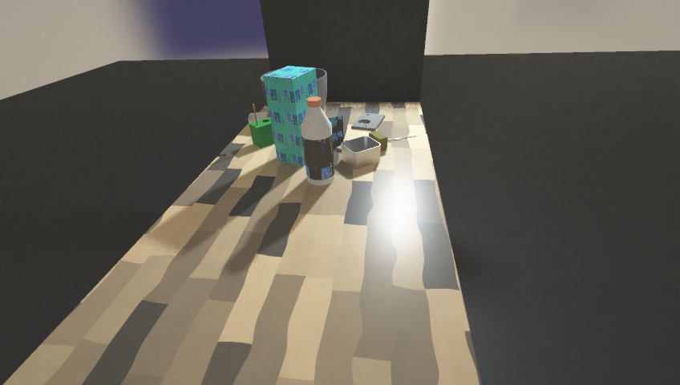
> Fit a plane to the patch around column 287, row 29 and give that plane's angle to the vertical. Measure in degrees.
0 degrees
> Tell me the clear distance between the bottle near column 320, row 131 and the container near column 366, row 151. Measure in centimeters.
5 cm
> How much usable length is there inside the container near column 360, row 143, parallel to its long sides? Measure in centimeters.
8 cm
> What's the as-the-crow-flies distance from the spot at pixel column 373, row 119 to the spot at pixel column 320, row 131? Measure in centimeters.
42 cm
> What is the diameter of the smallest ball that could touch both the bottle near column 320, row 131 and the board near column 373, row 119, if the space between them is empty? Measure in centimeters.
27 cm
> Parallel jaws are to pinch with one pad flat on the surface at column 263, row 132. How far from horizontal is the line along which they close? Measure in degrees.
0 degrees
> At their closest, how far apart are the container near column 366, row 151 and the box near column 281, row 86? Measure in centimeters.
7 cm
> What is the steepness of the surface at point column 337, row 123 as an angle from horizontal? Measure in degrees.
90 degrees
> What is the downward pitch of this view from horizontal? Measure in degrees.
34 degrees
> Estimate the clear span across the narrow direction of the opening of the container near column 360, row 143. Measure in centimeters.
7 cm
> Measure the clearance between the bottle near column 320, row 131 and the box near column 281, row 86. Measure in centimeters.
4 cm
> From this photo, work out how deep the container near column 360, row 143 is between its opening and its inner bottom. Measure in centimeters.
4 cm
